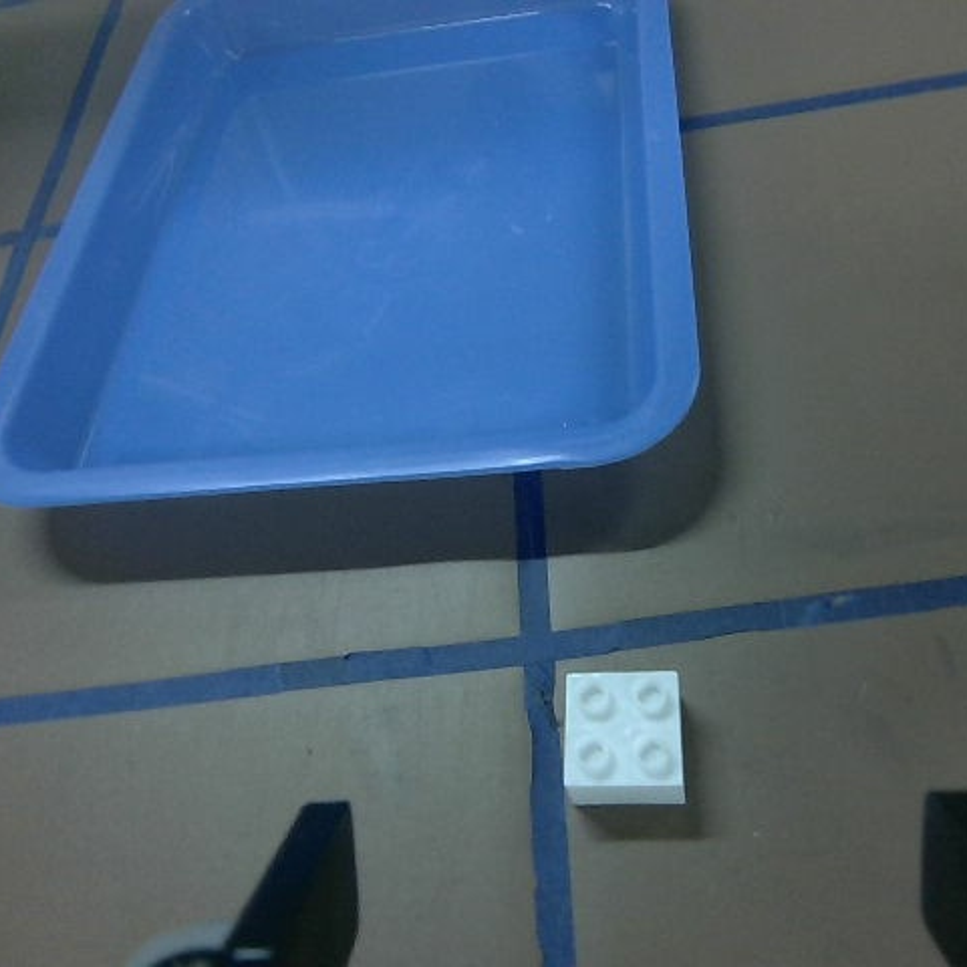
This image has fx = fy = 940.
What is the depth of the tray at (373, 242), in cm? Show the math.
True span ≈ 26.2 cm
Edges: (48, 259), (683, 210)
Span in the image = sqrt((683 - 48)^2 + (259 - 210)^2) = 637 px
Depth = focal length * true span / span in the image = 940 * 26.2 / 637 = 38.7 cm
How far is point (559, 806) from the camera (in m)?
0.26
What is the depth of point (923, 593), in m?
0.28
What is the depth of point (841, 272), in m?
0.36
